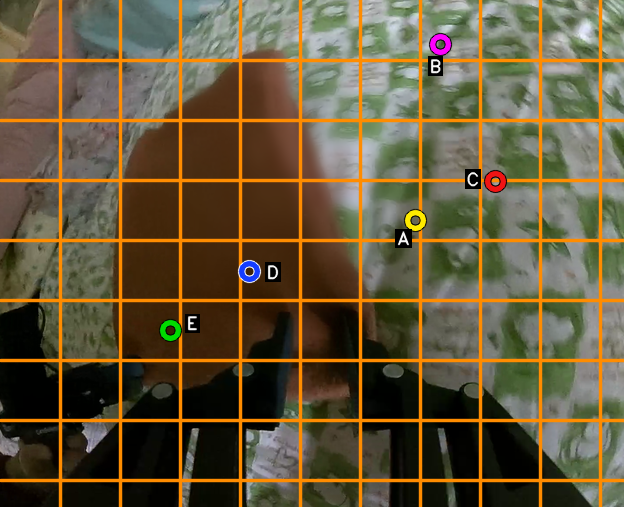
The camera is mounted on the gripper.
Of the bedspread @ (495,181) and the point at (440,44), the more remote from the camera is the point at (440,44).
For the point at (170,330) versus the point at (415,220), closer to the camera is the point at (415,220).
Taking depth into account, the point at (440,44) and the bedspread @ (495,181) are 14.1 cm apart.
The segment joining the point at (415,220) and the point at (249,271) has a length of 9.4 cm.
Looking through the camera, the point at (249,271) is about 14.2 cm away.
